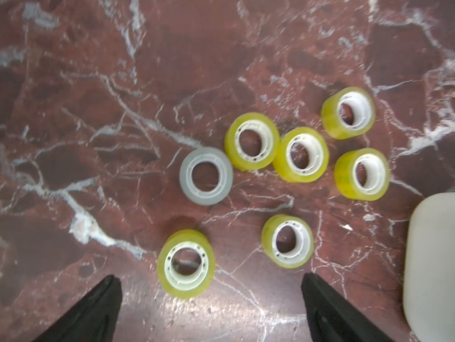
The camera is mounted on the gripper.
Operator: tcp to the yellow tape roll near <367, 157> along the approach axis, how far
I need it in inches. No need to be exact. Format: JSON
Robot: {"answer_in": 5}
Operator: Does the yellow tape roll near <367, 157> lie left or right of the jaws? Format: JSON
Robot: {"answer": "right"}
